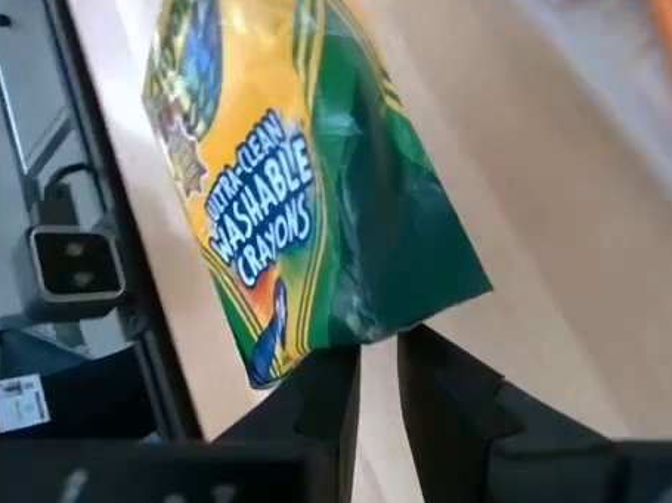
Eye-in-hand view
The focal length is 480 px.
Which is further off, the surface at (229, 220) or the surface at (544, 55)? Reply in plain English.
That's the surface at (544, 55).
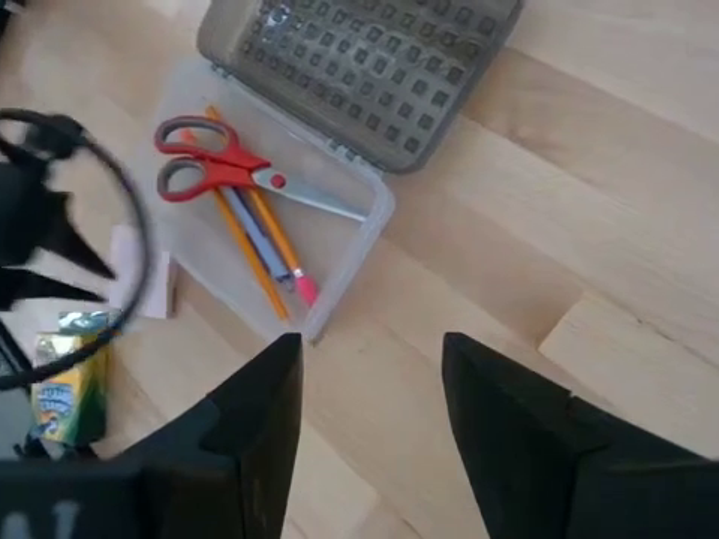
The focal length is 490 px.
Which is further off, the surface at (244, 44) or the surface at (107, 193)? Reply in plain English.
That's the surface at (107, 193).
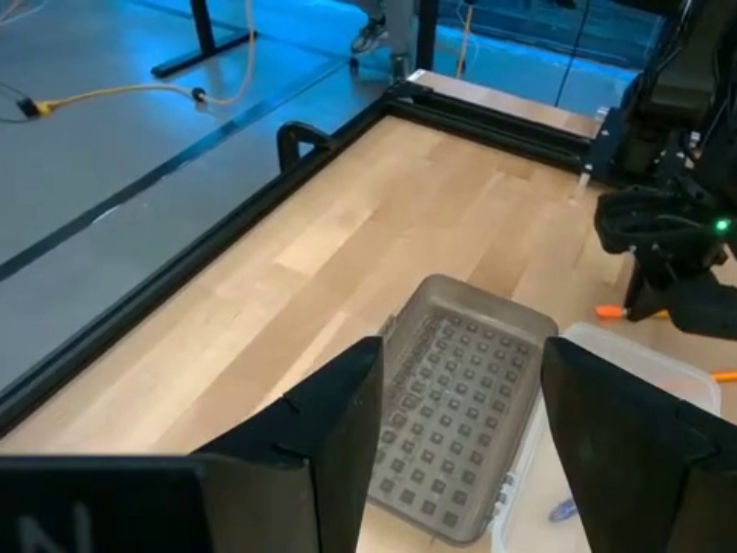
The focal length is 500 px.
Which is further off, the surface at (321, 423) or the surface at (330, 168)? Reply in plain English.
That's the surface at (330, 168).
